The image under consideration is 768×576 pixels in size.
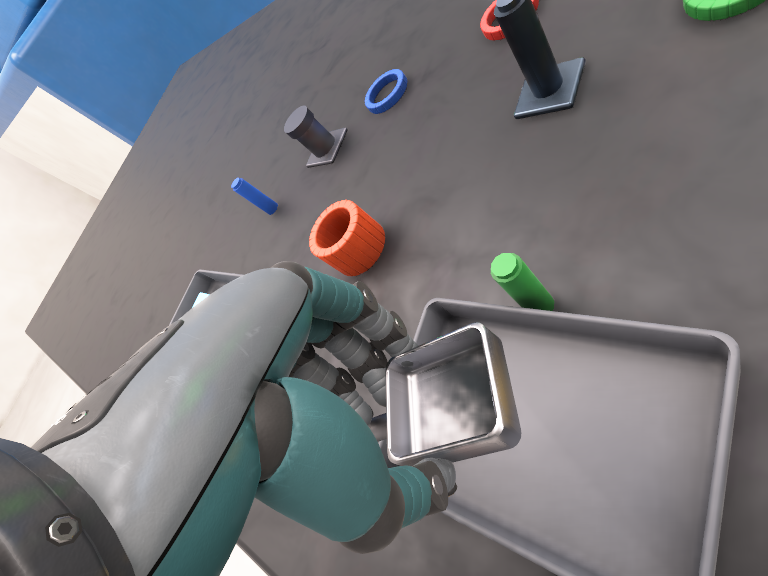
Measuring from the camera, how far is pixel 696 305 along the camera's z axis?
9.38 inches

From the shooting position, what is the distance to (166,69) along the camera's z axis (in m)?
2.351

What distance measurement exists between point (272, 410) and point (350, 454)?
0.073ft

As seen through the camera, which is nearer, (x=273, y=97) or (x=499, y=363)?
(x=499, y=363)

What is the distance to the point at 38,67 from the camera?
1.955 m

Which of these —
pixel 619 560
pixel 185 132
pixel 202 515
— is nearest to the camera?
pixel 202 515

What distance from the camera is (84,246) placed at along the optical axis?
47.25 inches

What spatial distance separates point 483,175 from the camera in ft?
1.243

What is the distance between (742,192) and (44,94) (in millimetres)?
2809

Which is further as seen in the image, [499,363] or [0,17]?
[0,17]

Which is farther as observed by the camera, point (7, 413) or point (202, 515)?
point (7, 413)

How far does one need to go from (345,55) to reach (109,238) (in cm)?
79.3

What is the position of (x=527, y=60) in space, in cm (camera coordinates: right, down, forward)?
(11.4, -18.1, 33.5)

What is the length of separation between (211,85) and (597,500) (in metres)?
1.209

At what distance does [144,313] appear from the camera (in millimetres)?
725

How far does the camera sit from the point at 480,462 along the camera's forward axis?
0.885 ft

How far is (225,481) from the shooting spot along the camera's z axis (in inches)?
3.01

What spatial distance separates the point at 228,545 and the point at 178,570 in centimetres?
1.1

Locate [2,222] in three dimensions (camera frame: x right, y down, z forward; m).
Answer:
(-3.468, -0.595, 3.831)

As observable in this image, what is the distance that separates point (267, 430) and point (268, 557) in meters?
0.328

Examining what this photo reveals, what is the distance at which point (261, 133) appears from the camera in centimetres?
74.3

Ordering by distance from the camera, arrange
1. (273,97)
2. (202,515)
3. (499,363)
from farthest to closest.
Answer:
(273,97) → (499,363) → (202,515)

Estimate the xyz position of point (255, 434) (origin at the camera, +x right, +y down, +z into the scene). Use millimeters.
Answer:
(-27, 30, 87)
